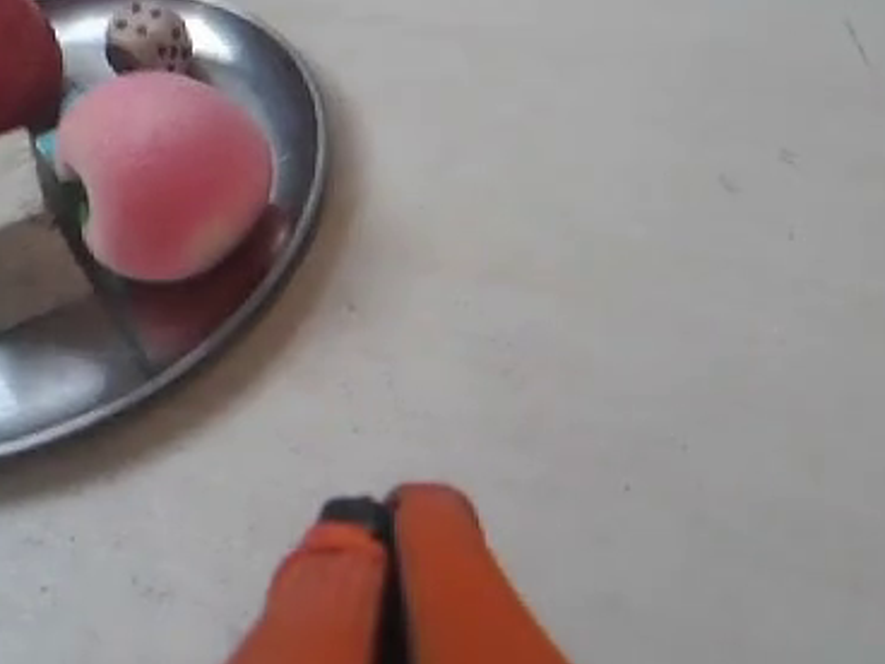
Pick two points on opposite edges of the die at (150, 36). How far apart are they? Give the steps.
Physical size ~ 3.5 cm
Opposite edges: (107, 36), (188, 36)
Size in pixels = 188 - 107 = 81 px
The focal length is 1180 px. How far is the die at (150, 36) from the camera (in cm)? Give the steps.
Distance from the camera = focal length * physical size / size in pixels = 1180 * 3.5 / 81 = 51.0 cm
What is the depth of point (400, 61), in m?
0.53
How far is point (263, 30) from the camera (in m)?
0.53
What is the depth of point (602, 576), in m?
0.36
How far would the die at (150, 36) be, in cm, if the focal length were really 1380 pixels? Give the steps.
Distance from the camera = focal length * physical size / size in pixels = 1380 * 3.5 / 81 = 59.6 cm
